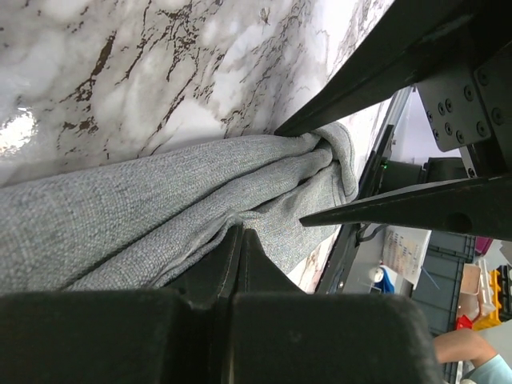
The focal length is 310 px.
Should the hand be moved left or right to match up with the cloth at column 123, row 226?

Left.

